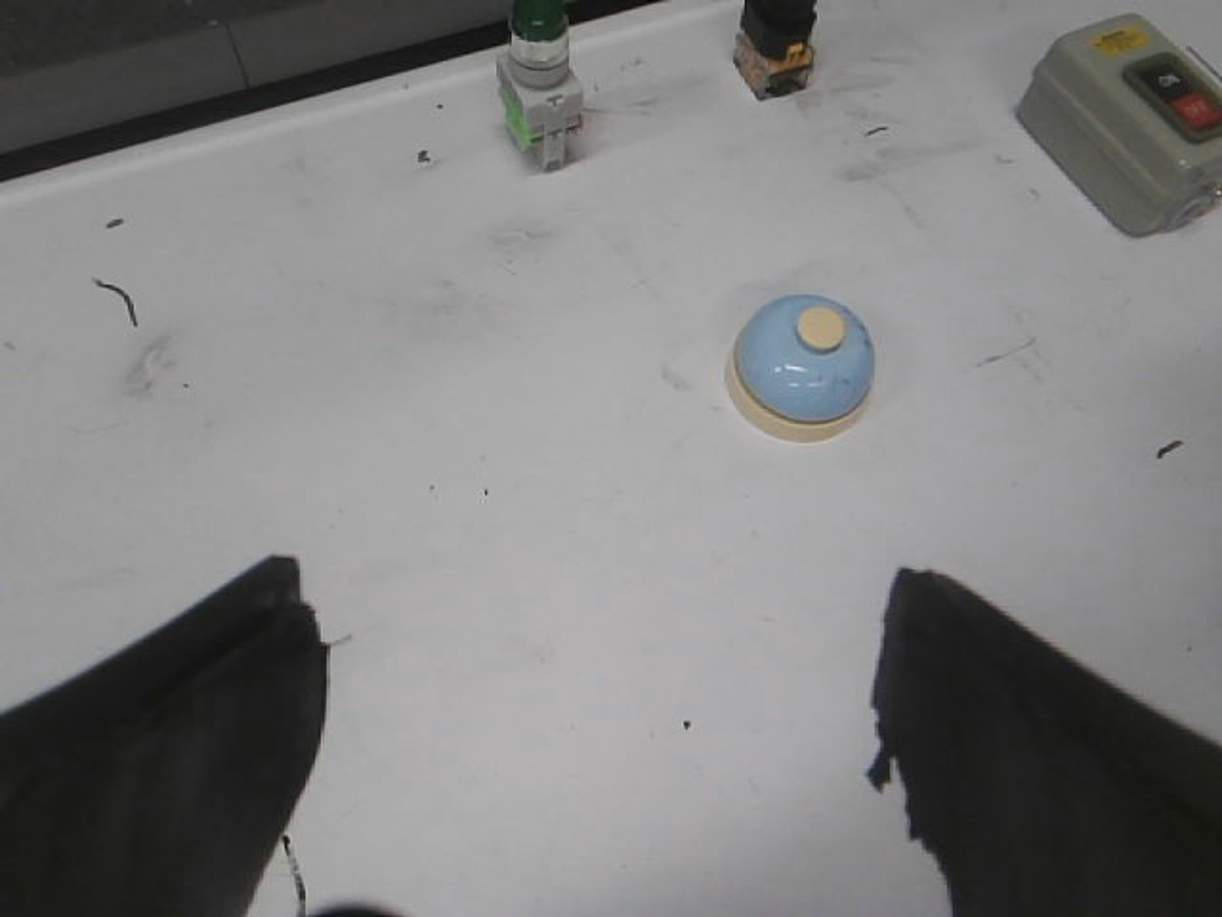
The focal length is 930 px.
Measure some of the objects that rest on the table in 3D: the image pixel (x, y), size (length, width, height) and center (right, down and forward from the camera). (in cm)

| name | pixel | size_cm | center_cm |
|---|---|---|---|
| blue dome button | [802, 367] | [5.7, 4.6, 4.3] | [7.9, -3.6, 39.3] |

